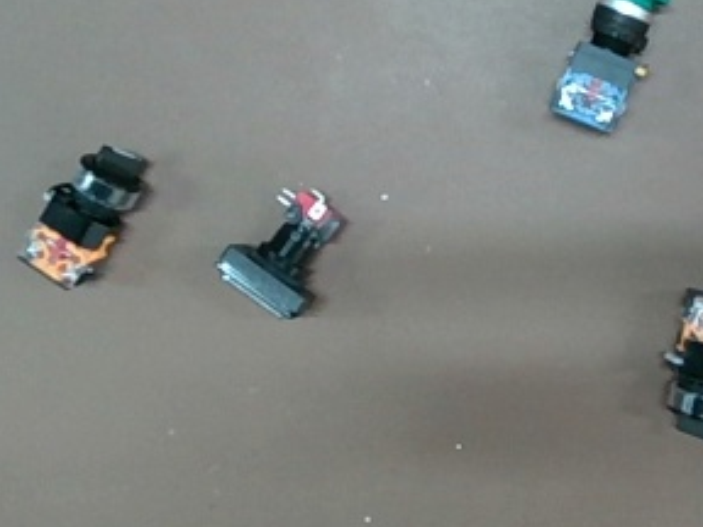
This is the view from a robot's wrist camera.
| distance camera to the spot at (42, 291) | 565 millimetres |
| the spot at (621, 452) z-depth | 516 millimetres |
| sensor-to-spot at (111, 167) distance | 524 millimetres |
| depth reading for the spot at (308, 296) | 532 millimetres |
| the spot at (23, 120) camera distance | 553 millimetres |
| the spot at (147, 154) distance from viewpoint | 542 millimetres |
